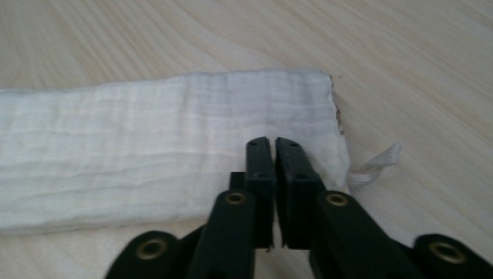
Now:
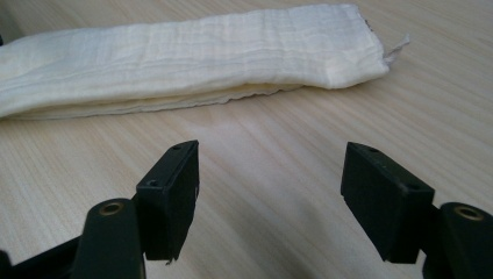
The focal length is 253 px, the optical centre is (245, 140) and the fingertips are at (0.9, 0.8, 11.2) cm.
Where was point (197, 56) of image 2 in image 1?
[78, 159]
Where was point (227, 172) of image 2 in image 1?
out of view
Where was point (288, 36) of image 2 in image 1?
[220, 125]
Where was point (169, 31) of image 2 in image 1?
[43, 112]
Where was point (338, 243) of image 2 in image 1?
out of view
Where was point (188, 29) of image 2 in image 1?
[75, 108]
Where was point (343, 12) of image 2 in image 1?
[307, 91]
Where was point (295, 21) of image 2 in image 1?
[235, 98]
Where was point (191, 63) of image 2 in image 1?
[62, 175]
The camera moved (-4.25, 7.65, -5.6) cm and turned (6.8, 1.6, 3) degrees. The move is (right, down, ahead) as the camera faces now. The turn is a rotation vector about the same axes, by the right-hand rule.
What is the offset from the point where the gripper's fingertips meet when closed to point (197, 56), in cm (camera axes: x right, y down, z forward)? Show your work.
In image 1: (78, 159)
Lens distortion: small
Corrected for the turn = (78, 159) rotated by (-6.8, -1.6, -3) degrees = (67, 200)
Parallax in y = 200 - 56 = 144 px
Pixels from centre = 200 - 140 = 60 px
Depth = (focal length · move down - pixels from centre · move ahead) / parallax = (253 · 7.65 - 60 · (-5.6)) / 144 = (1935.45 - (-336)) / 144 = 2271.45 / 144 = 15.8 cm
Right of the camera = (x - centre x) · depth / focal length = (197 - 245) · 15.8 / 253 = -3.0 cm
Down from the camera = (y - centre y) · depth / focal length = (56 - 140) · 15.8 / 253 = -5.2 cm
From the fingertips = (right, down, depth) - fingertips = (-3.0, -5.2, 15.8) - (0.9, 0.8, 11.2) = (-3.9, -6.0, 4.6) cm
Between the fingers? no
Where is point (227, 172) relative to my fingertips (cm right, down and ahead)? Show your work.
In image 1: out of view, so can't triangulate
Depth ≈ 13.9 cm
Right of the camera = (x - centre x) · depth / focal length = (227 - 245) · 13.9 / 253 = -1.0 cm
Down from the camera = (y - centre y) · depth / focal length = (172 - 140) · 13.9 / 253 = 1.8 cm
From the fingertips = (right, down, depth) - fingertips = (-1.0, 1.8, 13.9) - (0.9, 0.8, 11.2) = (-1.9, 1.0, 2.7) cm
Between the fingers? no
